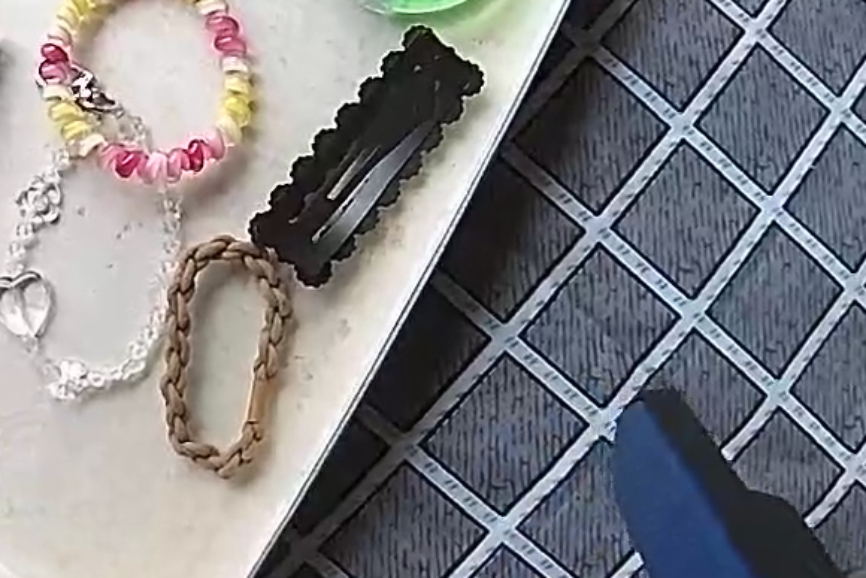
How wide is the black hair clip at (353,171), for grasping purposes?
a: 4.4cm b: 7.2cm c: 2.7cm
c

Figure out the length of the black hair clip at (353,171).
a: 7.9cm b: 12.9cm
a

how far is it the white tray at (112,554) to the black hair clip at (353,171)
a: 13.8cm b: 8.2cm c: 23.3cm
a

